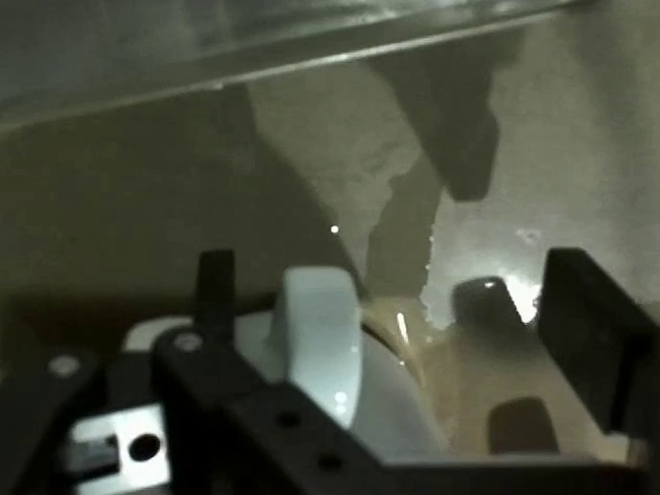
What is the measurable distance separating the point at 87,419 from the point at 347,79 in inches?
3.79

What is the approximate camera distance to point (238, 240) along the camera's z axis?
7.39 inches

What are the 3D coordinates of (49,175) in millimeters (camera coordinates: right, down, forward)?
(-66, -17, 173)

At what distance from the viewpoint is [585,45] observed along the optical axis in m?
0.18

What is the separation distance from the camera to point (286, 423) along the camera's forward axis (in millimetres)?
97

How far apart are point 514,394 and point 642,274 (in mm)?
47

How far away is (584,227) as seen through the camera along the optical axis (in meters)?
0.20

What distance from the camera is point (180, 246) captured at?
0.19 m

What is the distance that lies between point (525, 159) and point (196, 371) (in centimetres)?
10.8

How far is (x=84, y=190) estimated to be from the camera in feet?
0.58

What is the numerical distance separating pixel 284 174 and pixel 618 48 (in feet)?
0.26

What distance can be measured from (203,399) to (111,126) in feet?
0.29

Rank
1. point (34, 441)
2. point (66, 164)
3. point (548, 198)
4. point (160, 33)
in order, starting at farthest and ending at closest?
point (160, 33) → point (548, 198) → point (66, 164) → point (34, 441)

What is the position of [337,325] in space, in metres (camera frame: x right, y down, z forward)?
(0.001, 0.015, 0.148)

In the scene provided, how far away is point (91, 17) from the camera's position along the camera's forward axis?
12.66 inches

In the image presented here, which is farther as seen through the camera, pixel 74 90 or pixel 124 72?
pixel 124 72

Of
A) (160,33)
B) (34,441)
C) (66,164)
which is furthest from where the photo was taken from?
(160,33)

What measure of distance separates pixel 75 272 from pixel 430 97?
0.313 feet

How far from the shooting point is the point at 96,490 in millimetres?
117

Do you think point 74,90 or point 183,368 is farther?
point 74,90

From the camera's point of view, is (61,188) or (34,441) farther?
(61,188)

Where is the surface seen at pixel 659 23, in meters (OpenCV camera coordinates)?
(0.072, -0.050, 0.176)

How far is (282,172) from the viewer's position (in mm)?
181
